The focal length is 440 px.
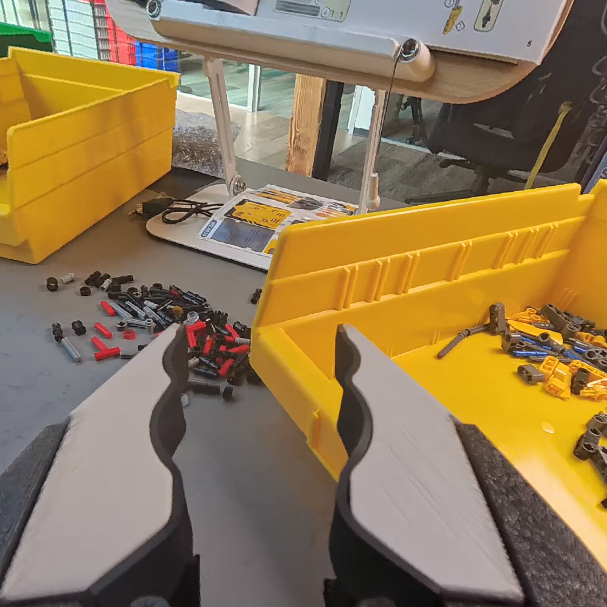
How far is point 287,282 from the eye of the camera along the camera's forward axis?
22.2 cm

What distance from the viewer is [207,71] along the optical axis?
38.8 centimetres

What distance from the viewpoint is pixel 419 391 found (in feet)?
0.339

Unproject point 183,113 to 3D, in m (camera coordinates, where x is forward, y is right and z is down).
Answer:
(0.592, -0.159, -0.238)

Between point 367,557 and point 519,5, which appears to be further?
point 519,5

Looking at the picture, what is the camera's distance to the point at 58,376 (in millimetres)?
244

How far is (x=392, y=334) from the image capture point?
0.958 ft

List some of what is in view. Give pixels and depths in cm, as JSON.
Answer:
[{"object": "stand", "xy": [288, 38], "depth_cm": 31.7}]

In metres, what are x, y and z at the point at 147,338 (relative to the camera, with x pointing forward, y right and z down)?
(0.286, -0.107, 0.025)

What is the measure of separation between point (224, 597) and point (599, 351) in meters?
0.304

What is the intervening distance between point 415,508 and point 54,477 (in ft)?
0.211

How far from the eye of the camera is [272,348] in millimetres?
217

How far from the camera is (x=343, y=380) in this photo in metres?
0.122

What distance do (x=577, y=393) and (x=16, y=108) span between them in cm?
64.7

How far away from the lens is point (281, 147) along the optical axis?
3.348 meters

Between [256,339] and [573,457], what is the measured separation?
19.1 cm
